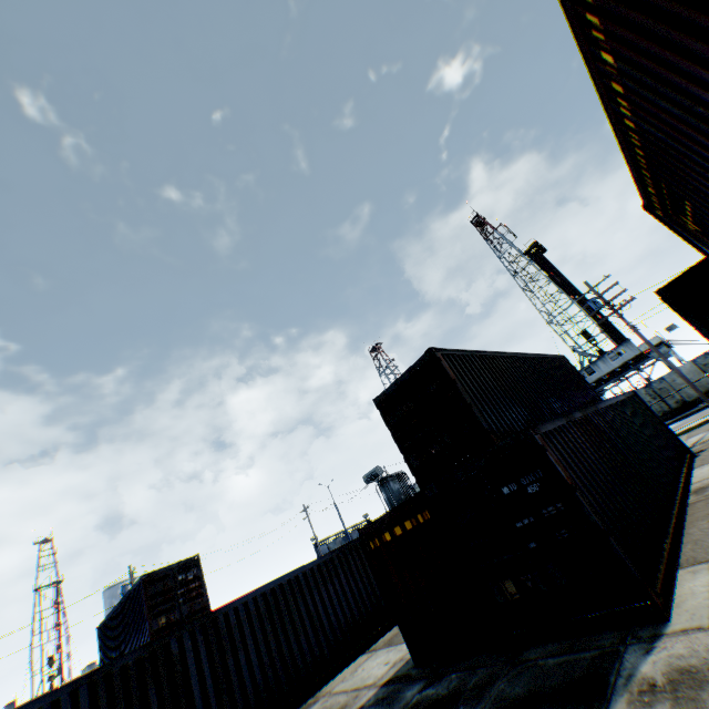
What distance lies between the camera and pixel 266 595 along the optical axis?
417 inches

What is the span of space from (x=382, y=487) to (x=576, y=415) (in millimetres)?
22738

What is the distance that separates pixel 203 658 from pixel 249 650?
1.22m

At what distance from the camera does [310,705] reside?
9016 millimetres

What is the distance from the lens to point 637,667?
169 inches

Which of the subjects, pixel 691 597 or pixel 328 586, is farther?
pixel 328 586

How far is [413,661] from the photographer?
7797 millimetres

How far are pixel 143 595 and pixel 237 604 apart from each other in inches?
369

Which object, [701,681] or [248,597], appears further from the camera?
[248,597]

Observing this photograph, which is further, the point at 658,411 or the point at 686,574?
the point at 658,411

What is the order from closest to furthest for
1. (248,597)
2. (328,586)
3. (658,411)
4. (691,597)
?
(691,597) → (248,597) → (328,586) → (658,411)

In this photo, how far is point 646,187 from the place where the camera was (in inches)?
266

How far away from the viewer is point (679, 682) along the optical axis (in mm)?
3748

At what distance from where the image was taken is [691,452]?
14109 millimetres

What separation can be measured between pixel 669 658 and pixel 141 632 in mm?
20330

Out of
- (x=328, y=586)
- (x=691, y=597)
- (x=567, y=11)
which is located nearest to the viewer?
(x=567, y=11)

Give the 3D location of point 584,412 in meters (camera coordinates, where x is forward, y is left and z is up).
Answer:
(8.81, -5.71, -1.45)

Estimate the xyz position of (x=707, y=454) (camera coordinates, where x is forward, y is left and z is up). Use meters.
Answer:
(12.47, -12.41, -3.53)

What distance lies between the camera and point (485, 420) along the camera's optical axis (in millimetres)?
8578

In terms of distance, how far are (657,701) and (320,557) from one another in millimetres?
10205

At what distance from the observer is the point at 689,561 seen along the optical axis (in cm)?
607

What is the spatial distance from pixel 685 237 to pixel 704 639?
24.2 feet

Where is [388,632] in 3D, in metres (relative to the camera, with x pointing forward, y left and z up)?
(11.95, -1.14, -9.35)
